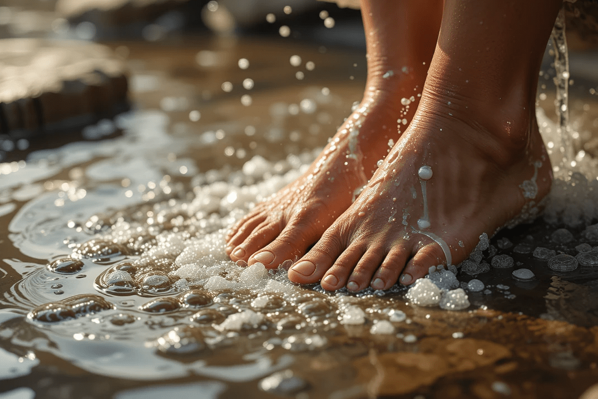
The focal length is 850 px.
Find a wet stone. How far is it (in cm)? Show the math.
Position in the image: (182, 340)
Endpoints: (156, 344), (204, 338)
Size in the image = sqrt((204 - 156)^2 + (344 - 338)^2) = 48 px
Physical size ≈ 3.5 cm
Distance from the camera = focal length * physical size / size in the image = 850 * 3.5 / 48 = 62.0 cm
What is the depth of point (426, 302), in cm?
65.7
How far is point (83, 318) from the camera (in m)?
0.650
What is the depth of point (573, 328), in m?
0.616
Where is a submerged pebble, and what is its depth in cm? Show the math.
Position in the image: (69, 308)
Endpoints: (27, 316), (112, 304)
Size in the image = sqrt((112 - 27)^2 + (316 - 304)^2) = 86 px
Physical size ≈ 6.6 cm
Distance from the camera = focal length * physical size / size in the image = 850 * 6.6 / 86 = 65.2 cm
